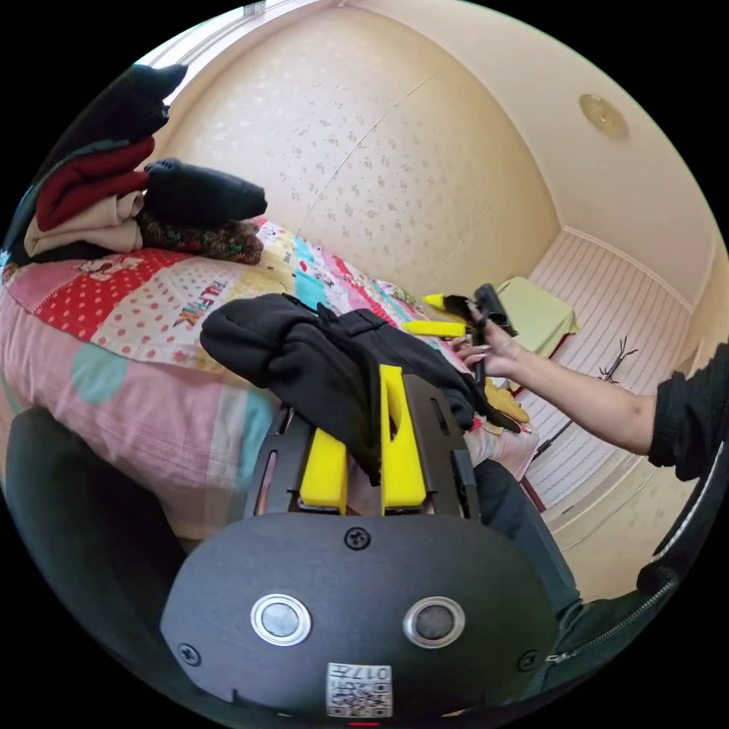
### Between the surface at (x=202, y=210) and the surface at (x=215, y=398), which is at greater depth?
The surface at (x=202, y=210).

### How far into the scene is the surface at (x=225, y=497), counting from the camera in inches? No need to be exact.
7 inches.

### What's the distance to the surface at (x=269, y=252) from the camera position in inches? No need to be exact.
24 inches.

